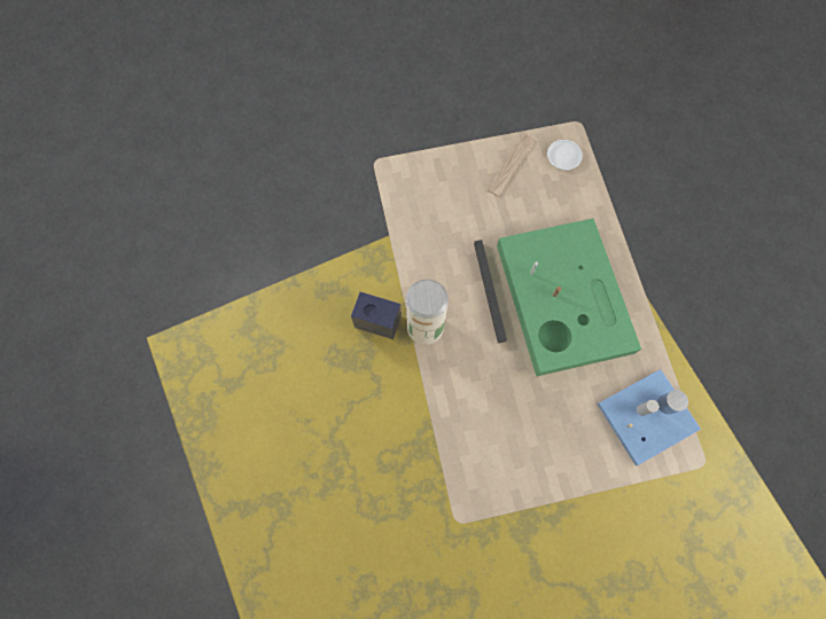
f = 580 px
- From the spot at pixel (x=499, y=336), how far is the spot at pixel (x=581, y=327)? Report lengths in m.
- 0.116 metres
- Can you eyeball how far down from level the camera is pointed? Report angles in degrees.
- 71°
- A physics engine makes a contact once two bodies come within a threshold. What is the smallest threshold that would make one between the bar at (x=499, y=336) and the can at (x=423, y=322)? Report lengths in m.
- 0.073 metres
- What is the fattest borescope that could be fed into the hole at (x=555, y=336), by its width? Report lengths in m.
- 0.048 metres
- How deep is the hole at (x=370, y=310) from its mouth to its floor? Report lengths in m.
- 0.006 metres
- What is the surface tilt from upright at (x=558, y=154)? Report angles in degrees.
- 89°
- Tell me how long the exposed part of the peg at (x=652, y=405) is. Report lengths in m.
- 0.038 metres
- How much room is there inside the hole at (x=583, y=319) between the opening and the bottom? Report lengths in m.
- 0.011 metres
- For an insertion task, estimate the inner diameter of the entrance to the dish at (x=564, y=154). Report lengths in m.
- 0.053 metres
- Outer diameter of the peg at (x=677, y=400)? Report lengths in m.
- 0.028 metres
